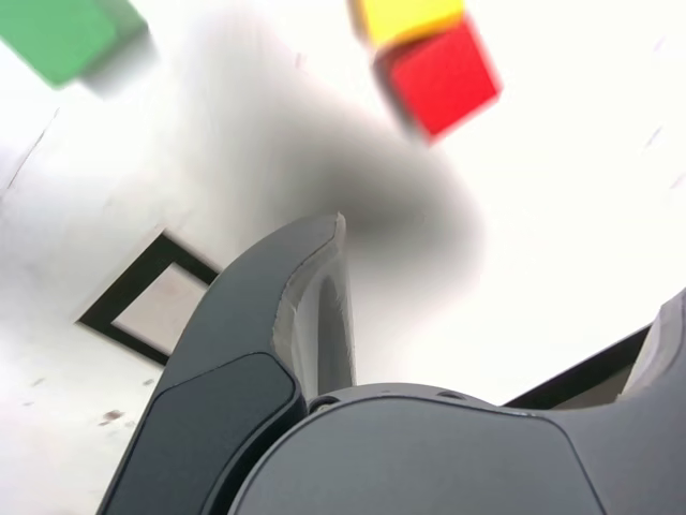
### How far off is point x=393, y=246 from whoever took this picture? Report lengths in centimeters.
28.2 cm.

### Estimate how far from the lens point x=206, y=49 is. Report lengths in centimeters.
20.7 cm.

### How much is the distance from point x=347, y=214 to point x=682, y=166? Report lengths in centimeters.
21.6 cm.

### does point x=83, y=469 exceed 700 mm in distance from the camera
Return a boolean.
False

